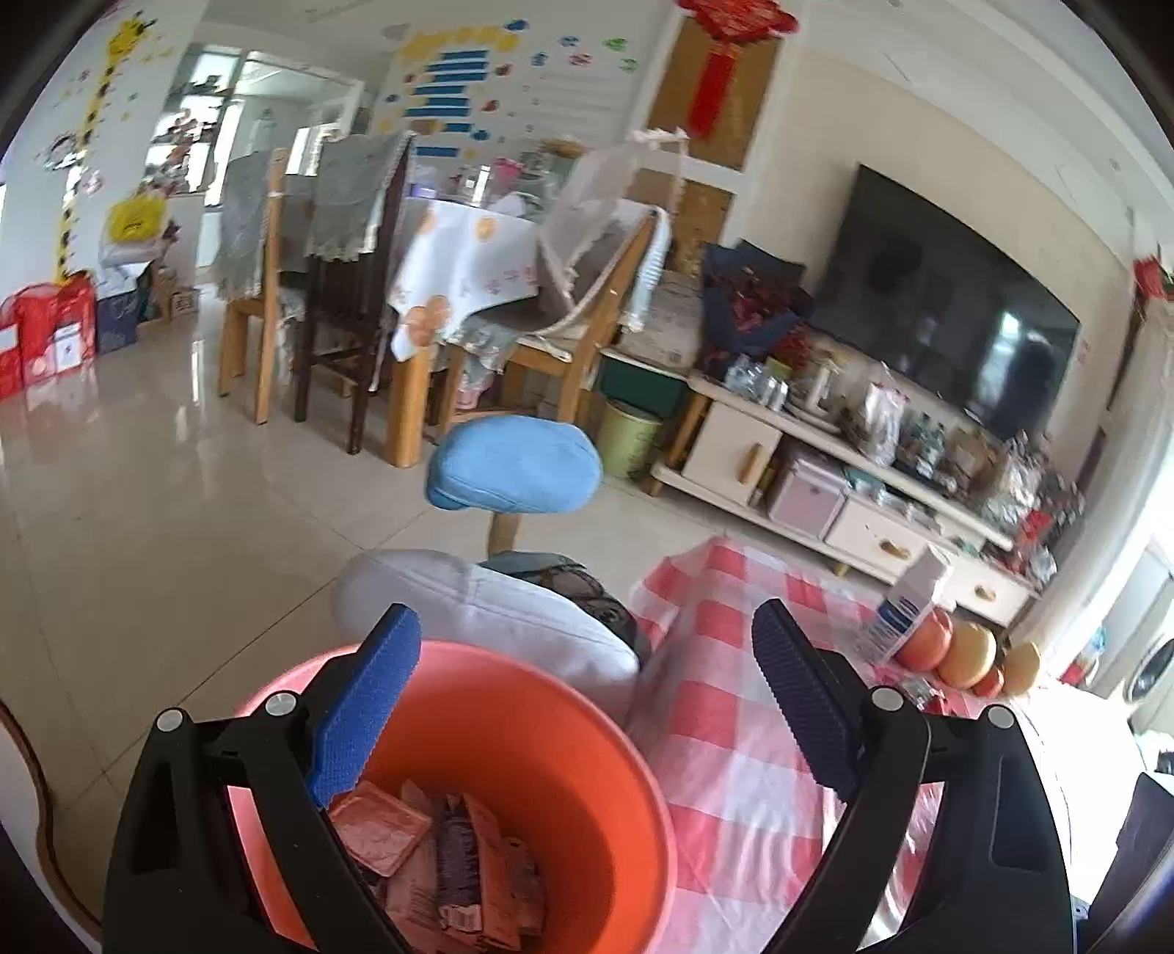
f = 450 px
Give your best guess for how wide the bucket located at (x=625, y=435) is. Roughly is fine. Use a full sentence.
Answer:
The true width of the bucket located at (x=625, y=435) is 19 centimeters.
